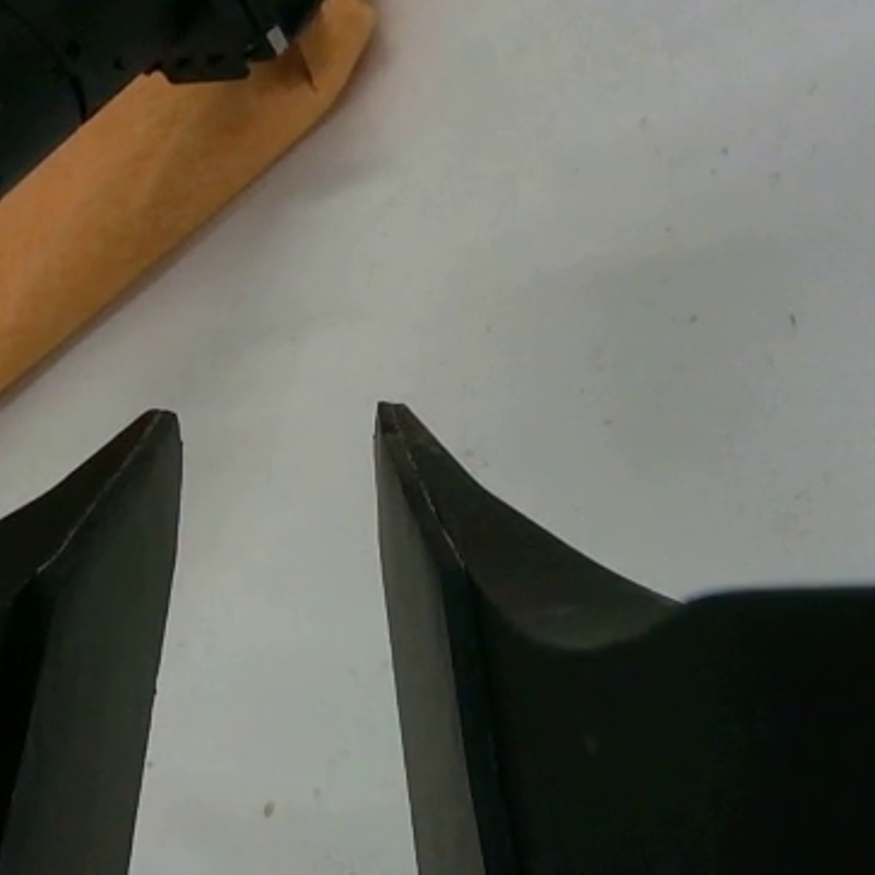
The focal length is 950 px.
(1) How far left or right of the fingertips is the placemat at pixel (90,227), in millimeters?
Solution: 105 left
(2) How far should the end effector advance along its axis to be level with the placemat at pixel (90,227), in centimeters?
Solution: 25.9
